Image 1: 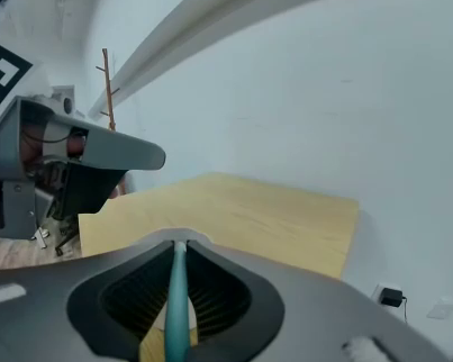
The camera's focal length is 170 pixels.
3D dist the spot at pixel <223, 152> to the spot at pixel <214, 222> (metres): 0.42
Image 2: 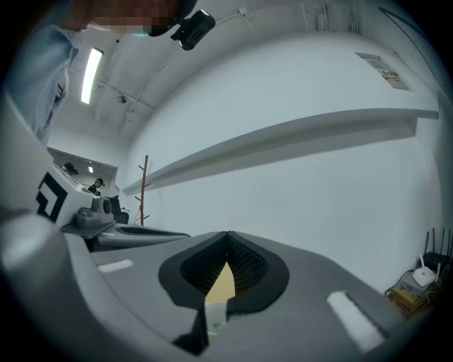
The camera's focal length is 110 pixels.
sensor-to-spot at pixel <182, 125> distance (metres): 1.01
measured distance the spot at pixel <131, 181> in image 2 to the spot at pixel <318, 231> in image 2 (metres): 2.65
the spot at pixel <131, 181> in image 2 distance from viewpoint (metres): 1.67
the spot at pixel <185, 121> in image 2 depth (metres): 1.00
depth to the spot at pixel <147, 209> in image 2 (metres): 1.44
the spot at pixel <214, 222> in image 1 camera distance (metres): 0.40
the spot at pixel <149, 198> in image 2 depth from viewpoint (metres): 1.44
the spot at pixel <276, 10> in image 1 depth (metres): 0.41
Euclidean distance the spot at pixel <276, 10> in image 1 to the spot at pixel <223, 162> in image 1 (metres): 0.63
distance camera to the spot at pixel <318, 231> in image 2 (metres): 0.43
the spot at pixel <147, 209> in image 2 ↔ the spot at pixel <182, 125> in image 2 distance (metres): 1.41
